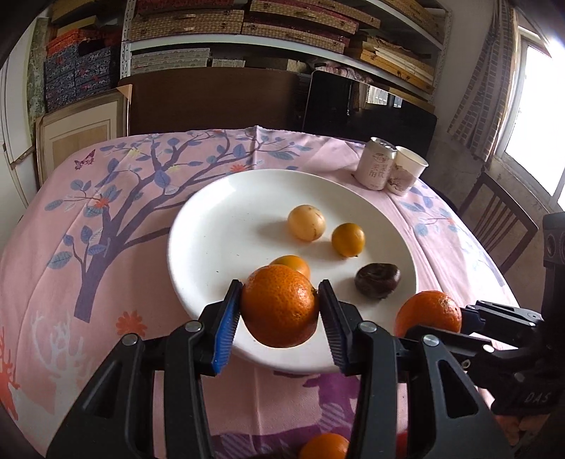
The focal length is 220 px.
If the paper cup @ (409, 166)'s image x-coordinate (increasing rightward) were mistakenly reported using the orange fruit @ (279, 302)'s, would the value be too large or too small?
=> Too small.
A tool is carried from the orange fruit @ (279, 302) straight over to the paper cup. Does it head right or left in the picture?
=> Right.
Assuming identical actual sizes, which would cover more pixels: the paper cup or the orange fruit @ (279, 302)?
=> The orange fruit.
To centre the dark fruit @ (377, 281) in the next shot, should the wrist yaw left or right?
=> Right.
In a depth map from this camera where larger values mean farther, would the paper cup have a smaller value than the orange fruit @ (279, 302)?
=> No.
